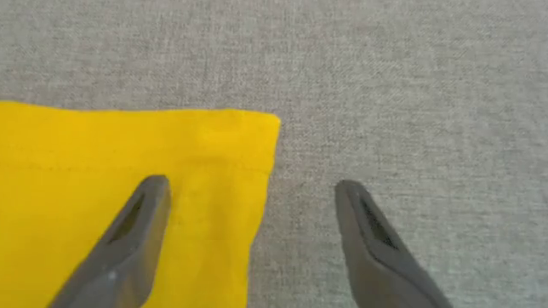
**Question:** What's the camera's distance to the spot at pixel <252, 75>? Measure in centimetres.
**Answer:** It's 15.6 centimetres away.

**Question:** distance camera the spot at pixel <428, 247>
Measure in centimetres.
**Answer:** I'd say 13.8 centimetres.

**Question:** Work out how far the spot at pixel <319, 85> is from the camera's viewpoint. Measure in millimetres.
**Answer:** That's 157 millimetres.

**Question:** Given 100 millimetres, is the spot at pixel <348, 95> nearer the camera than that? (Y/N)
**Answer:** N

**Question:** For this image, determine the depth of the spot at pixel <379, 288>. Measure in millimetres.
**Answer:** Depth: 85 millimetres.

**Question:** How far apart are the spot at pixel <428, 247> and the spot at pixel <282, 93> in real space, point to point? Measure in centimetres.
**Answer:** About 7.1 centimetres apart.

